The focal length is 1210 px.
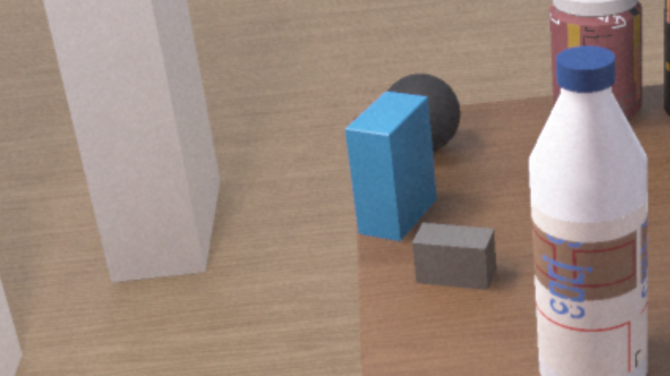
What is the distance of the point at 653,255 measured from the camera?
2.592ft

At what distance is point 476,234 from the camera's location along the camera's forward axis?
0.781m

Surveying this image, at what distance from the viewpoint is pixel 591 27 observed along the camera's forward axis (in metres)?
0.909

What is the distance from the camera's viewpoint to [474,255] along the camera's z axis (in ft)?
2.525

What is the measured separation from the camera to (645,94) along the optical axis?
0.998 m

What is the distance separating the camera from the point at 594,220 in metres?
0.615

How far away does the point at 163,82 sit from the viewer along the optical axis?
2207mm
